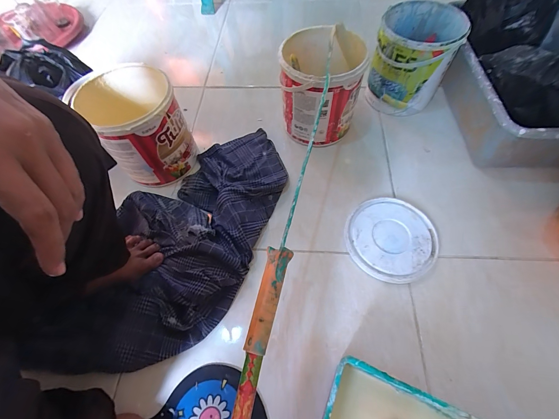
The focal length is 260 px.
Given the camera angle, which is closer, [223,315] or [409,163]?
[223,315]

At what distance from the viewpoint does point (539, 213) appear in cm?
55.3

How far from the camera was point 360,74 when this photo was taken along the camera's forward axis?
1.691 feet

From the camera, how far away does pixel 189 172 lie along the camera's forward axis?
0.636 meters

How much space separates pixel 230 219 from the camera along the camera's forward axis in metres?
0.504

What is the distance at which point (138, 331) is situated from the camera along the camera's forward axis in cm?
44.6

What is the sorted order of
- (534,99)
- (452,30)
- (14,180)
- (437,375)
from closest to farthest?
(14,180) → (437,375) → (534,99) → (452,30)

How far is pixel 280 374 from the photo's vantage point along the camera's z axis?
42.2 cm

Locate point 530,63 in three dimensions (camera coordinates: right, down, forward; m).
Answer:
(0.449, -0.260, 0.468)

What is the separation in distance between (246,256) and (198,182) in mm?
214

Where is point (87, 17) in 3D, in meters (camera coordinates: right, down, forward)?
(-0.751, -0.748, 1.023)

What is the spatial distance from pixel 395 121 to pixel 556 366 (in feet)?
1.921

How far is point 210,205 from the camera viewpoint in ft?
1.916

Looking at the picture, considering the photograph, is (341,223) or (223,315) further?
(341,223)

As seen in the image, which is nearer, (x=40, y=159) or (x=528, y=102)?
(x=40, y=159)

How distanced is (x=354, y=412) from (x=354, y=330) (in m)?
0.114

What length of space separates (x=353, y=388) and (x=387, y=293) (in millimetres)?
168

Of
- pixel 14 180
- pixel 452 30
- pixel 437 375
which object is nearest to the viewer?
pixel 14 180

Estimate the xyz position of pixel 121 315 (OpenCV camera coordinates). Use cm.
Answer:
(-27.2, 18.2, 45.1)

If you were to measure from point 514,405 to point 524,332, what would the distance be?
122 mm

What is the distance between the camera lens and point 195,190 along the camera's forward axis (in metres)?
0.593

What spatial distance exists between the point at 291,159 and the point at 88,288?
0.489 metres

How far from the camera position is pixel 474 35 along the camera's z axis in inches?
24.61
